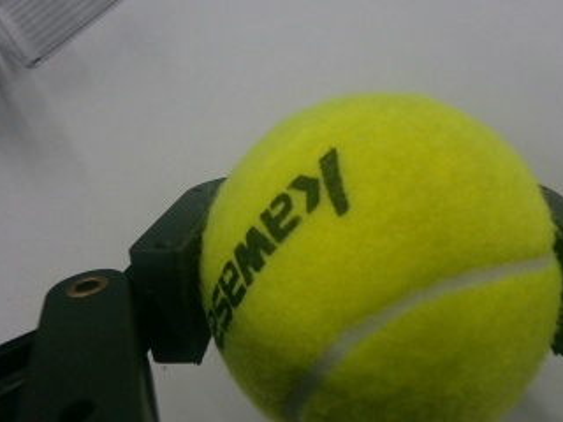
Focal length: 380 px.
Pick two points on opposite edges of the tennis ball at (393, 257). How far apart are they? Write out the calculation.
Actual size: about 6.1 cm
Opposite edges: (203, 257), (555, 257)
Size in the image = 555 - 203 = 352 px
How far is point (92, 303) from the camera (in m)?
0.067
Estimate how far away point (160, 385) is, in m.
0.150
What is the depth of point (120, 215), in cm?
18.9
